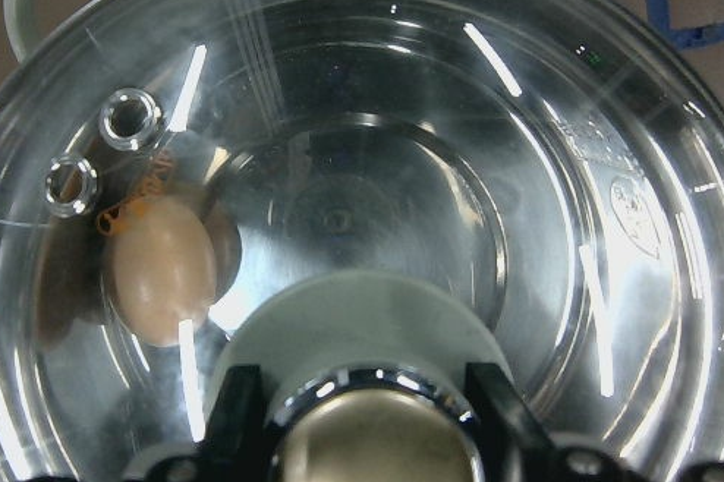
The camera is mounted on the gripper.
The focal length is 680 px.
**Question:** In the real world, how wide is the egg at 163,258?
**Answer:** approx. 1.7 in

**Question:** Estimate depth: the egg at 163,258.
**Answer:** approx. 9.9 in

